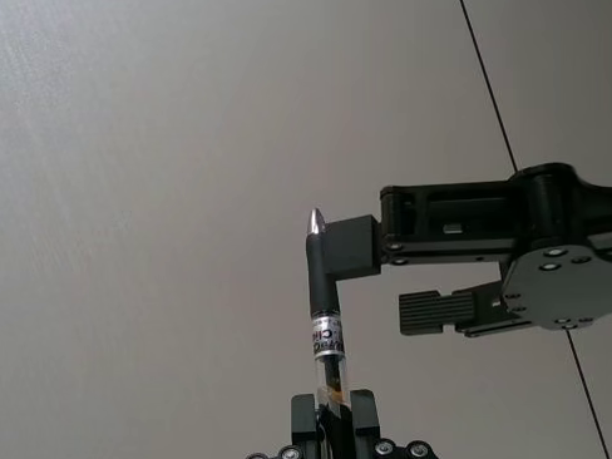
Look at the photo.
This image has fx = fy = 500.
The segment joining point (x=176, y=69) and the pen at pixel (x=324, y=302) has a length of 0.262 meters.
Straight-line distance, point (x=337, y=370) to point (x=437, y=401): 0.338 meters.
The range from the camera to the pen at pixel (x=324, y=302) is 0.170 meters.
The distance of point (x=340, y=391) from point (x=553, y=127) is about 0.494 meters.
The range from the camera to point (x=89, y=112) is 0.336 meters.
